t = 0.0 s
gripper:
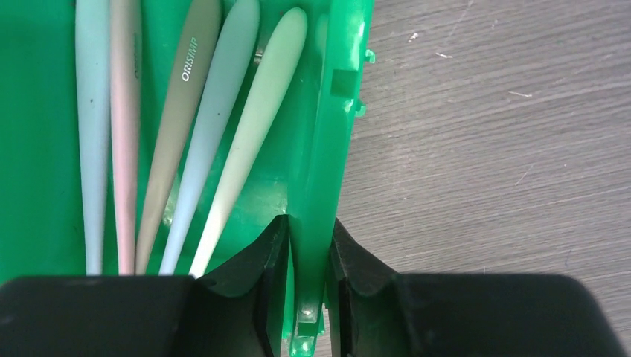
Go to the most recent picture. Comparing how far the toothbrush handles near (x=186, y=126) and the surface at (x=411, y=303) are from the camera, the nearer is the surface at (x=411, y=303).
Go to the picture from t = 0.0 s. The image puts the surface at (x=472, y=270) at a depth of 21.1 centimetres.
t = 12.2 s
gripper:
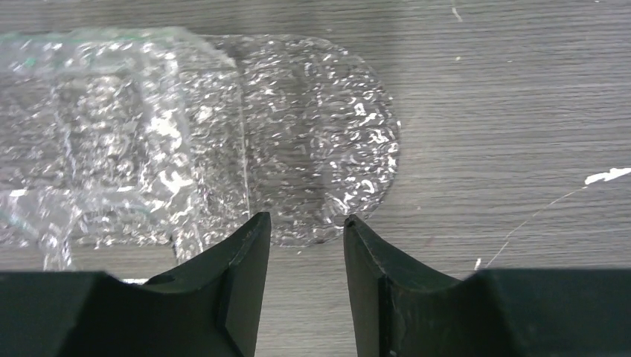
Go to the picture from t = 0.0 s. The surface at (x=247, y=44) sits 13.1 centimetres from the camera.
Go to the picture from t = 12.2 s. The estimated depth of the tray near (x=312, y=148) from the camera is 18.0 centimetres.
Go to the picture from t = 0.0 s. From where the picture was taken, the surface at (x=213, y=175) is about 16.7 centimetres away.
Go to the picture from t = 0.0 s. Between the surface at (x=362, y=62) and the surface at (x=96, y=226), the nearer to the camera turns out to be the surface at (x=362, y=62).
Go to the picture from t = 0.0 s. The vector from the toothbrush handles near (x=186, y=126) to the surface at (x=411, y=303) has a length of 12.7 centimetres.
